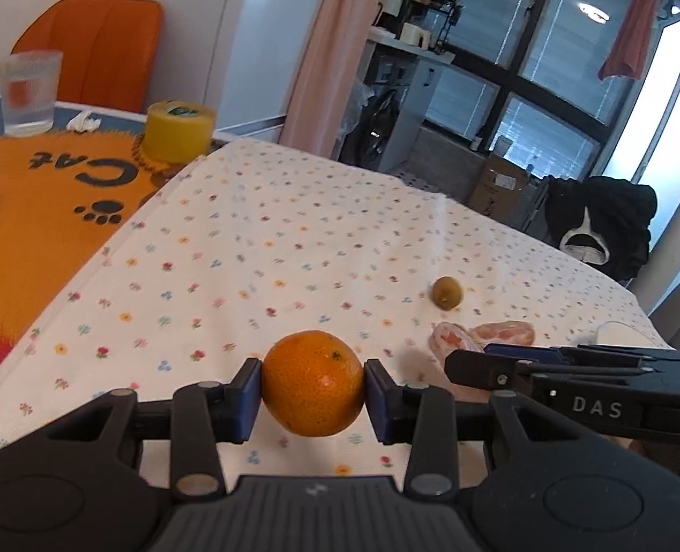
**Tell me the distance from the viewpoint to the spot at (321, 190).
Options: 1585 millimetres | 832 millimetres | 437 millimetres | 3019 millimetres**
437 millimetres

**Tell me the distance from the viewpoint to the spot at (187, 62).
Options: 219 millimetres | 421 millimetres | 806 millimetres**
806 millimetres

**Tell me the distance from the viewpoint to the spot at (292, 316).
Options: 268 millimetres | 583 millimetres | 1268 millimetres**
268 millimetres

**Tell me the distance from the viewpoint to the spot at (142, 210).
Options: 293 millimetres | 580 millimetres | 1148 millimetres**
293 millimetres

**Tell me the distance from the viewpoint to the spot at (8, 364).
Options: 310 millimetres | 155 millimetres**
155 millimetres

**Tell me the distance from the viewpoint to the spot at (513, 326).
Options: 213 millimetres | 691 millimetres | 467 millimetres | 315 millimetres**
315 millimetres

